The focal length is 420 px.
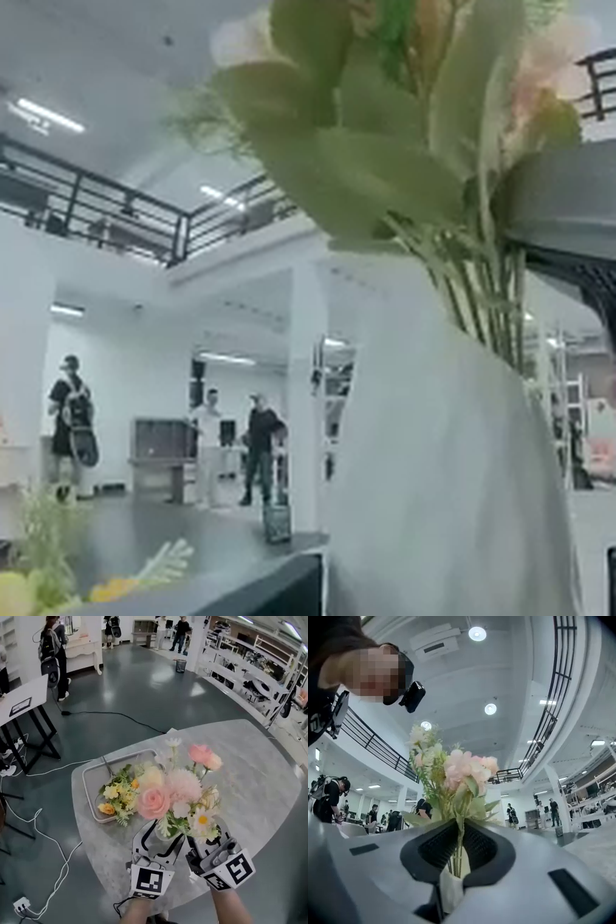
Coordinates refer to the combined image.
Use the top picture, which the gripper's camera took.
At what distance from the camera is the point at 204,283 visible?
4.812 metres

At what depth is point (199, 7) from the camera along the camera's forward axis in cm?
432.4

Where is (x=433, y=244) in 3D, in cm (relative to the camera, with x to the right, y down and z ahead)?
(2.5, -1.3, 8.5)

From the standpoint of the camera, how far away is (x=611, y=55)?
246.0 cm

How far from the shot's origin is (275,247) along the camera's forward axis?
4.118 metres

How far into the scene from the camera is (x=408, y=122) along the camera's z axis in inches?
3.24

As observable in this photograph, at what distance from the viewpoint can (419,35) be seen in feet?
0.268

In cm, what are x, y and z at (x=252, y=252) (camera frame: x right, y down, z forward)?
(-53.5, -52.8, 430.9)

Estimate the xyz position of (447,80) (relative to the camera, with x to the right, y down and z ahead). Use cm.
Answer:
(2.5, -4.6, 7.7)

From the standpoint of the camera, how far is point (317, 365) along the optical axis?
3.463 m

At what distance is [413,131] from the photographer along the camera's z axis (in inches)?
3.22

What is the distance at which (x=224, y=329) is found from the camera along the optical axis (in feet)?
19.522
